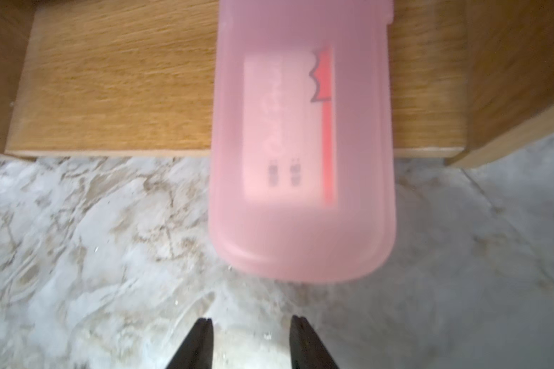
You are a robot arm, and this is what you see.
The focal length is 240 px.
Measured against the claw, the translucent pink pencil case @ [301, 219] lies right.
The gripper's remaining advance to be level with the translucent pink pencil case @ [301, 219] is 1.9 cm.
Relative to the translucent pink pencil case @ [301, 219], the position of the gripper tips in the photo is lower.
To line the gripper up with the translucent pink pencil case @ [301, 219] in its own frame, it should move 1.9 cm right and 3.7 cm up.
